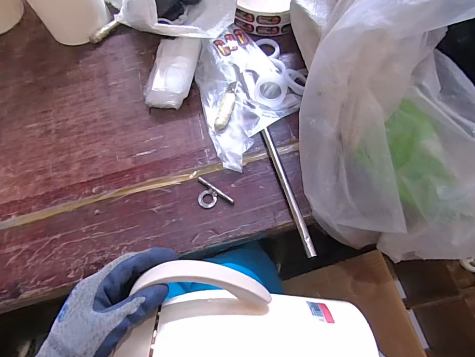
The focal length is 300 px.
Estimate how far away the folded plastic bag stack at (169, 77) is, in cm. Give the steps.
Edges: (182, 37), (161, 108)
Physical span ≈ 14.0 cm
Span in the image = sqrt((182 - 161)^2 + (108 - 37)^2) = 74 px
Depth = focal length * physical span / span in the image = 300 * 14.0 / 74 = 56.8 cm
